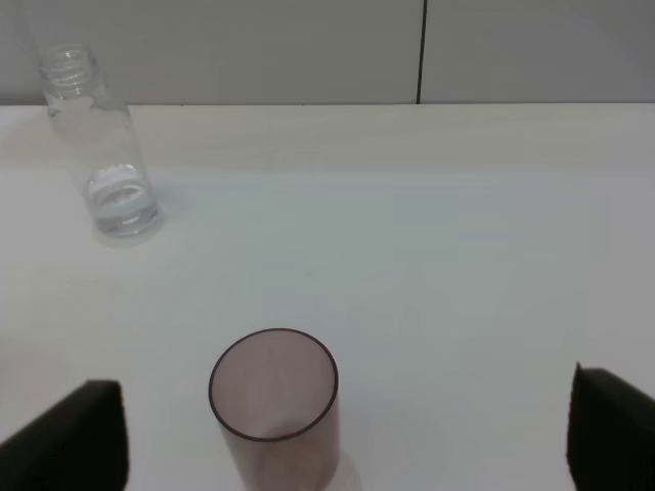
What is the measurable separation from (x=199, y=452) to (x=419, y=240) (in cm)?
25.4

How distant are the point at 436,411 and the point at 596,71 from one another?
18.27 inches

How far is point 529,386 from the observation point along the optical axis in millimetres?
436

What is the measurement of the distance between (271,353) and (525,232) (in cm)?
28.4

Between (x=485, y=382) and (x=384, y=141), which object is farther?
(x=384, y=141)

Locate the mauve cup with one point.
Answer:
(274, 410)

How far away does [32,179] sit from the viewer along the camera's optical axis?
619 mm

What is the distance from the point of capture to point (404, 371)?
445 millimetres

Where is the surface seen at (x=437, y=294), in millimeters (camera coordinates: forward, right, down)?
(497, 86, 38)

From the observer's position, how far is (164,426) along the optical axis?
0.420m

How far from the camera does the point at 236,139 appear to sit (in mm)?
671

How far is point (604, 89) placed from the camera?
70.9 cm

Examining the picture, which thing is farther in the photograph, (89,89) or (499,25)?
(499,25)

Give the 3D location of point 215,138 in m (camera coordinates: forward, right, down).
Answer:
(0.672, -0.123, -0.117)

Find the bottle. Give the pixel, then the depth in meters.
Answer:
[97,143], 0.499 meters

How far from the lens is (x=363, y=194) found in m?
0.592

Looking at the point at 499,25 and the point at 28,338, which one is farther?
the point at 499,25

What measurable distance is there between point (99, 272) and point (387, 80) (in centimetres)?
38.1

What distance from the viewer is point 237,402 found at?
0.368 meters
